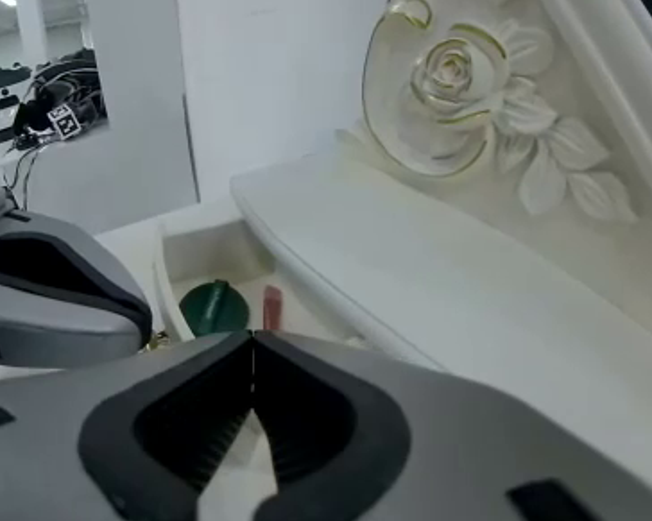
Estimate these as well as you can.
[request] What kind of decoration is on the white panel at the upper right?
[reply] It has a raised rose and leaf design with gold-coloured edging.
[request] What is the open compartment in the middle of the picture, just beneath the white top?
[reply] It looks like an open white drawer with a few small items inside.
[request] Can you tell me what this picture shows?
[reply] A grey and black gripper is in front of a white piece of furniture with an open drawer holding a few small items, below a carved floral decoration.
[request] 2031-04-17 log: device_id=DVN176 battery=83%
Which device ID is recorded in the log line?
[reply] DVN176
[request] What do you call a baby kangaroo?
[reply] A joey
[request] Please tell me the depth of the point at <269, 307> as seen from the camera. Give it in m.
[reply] About 0.228 m.
